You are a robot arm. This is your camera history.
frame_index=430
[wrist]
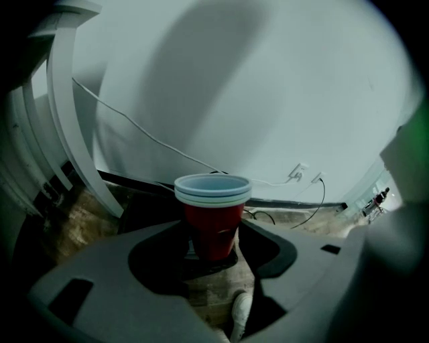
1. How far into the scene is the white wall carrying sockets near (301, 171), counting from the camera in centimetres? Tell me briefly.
Roughly 44.2 cm.
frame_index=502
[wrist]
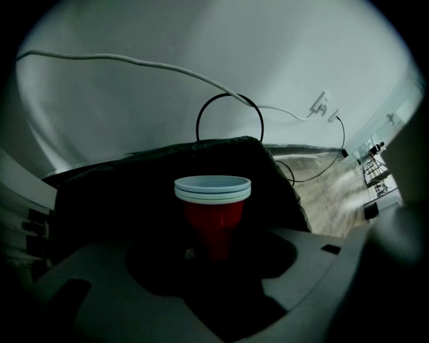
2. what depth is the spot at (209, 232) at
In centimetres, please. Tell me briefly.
It's 7.3 cm away.
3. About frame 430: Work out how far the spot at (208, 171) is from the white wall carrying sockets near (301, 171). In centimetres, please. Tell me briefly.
About 49.3 cm apart.
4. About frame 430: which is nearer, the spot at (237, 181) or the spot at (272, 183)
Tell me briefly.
The spot at (237, 181) is closest.
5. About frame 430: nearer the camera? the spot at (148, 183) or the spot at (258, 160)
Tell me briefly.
The spot at (258, 160) is closer to the camera.
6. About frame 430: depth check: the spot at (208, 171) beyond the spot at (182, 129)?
yes
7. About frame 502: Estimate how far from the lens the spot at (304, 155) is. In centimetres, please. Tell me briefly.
I'd say 66.1 cm.
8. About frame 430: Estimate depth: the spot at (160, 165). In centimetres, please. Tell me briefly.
Around 41.2 cm.
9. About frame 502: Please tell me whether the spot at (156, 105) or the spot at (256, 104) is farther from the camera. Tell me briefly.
The spot at (256, 104), it's more distant.
